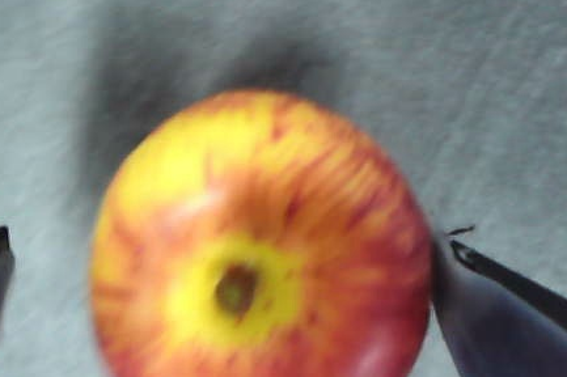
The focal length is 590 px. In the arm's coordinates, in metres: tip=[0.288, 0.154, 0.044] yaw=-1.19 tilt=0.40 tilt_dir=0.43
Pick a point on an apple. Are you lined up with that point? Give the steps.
Apple: pixel (259, 270)
Where the gripper would land: (223, 244)
Gap right in the image ~ 0.008 m
Gap up in the image ~ 0.000 m
Image right, in the arm's axes = (cos(yaw), sin(yaw)) = (cos(-1.19), sin(-1.19)) = (0.372, -0.928)
Image up, in the arm's axes = (-sin(yaw), cos(yaw)) = (0.928, 0.372)
Move = gap right * image right + gap up * image up = 0.008 * (0.372, -0.928) + 0.000 * (0.928, 0.372) = (0.003, -0.007) m
New position = tip + move = (0.288, 0.154) + (0.003, -0.007) = (0.291, 0.147) m
Distance to move = sqrt(0.003**2 + (-0.007)**2) = 0.008 m
Lined up (within 0.02 m)? 0.008 < 0.02, so yes
